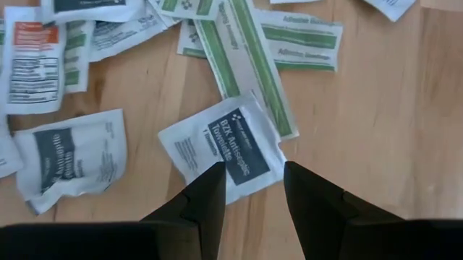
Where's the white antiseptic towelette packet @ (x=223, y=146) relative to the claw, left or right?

left

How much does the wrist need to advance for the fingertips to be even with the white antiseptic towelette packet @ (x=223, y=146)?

about 0.02 m

